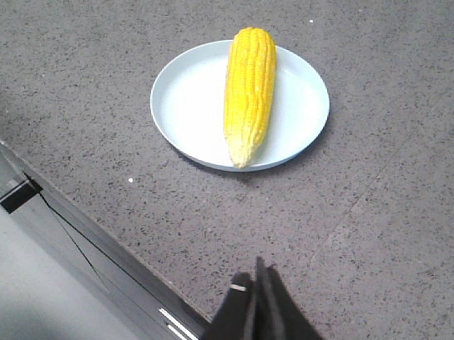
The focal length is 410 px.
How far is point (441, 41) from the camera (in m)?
0.52
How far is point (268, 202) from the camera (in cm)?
37.7
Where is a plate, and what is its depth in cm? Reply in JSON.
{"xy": [189, 87], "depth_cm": 45.3}
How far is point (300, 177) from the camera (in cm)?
39.5
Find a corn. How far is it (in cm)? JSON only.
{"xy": [251, 62], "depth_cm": 41.1}
